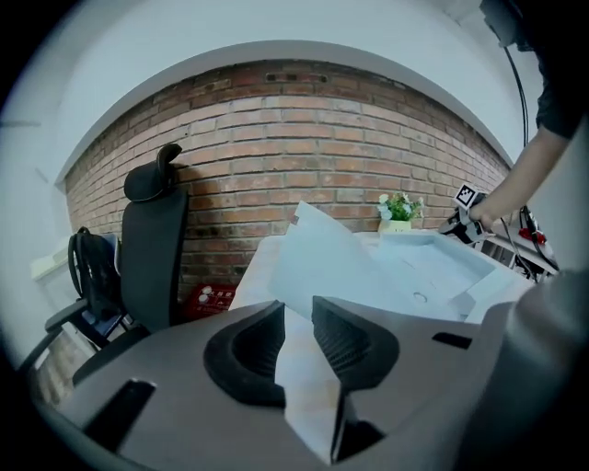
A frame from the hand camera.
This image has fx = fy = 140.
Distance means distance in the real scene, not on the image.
line length the spot at pixel x=390, y=157 to the spot at pixel x=189, y=242: 915 mm
depth to the spot at pixel x=408, y=255: 341 mm
the spot at pixel x=368, y=176 depth estimate: 480 mm
the spot at pixel x=372, y=232 camera range: 547 mm
distance between the spot at pixel x=231, y=238 and the spot at pixel x=368, y=176: 591 mm
the spot at pixel x=189, y=242 camera distance: 512 mm
